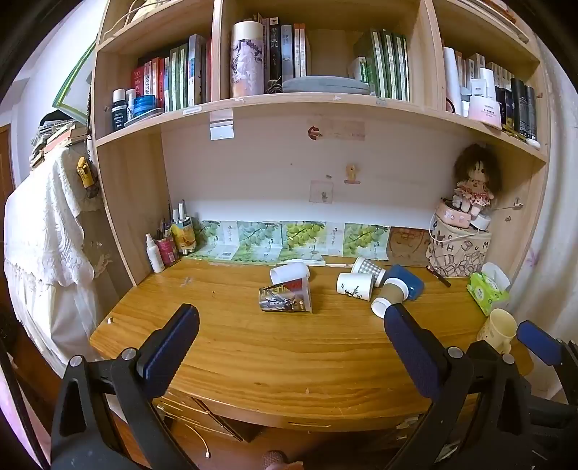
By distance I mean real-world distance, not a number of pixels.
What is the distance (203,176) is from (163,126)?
25.0 cm

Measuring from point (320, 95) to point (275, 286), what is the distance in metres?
0.40

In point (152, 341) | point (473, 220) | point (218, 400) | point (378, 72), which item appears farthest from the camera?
point (473, 220)

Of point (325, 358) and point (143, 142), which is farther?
point (143, 142)

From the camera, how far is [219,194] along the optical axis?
28.20 inches

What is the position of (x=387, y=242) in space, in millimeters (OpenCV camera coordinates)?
(337, 3, 708)

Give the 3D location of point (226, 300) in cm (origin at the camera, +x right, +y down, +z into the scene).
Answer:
(-16.1, 15.3, 54.4)

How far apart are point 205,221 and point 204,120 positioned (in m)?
0.36

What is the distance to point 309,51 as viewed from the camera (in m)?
0.43

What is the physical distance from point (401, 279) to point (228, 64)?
618 millimetres

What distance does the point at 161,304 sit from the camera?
1.694 ft

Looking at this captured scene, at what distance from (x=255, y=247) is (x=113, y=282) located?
523 millimetres

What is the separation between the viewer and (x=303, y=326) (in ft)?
1.53

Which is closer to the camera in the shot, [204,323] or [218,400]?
[218,400]

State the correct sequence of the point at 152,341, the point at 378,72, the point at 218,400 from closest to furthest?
the point at 152,341 < the point at 218,400 < the point at 378,72

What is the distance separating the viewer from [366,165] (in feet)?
1.99

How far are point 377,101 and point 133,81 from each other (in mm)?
679

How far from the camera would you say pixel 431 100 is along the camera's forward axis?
0.920 feet

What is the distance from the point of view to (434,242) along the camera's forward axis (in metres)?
0.62

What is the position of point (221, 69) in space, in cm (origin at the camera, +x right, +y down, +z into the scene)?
(-11.8, -30.1, 28.7)

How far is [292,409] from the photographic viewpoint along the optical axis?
295 mm

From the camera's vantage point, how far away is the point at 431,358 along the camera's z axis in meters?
0.06
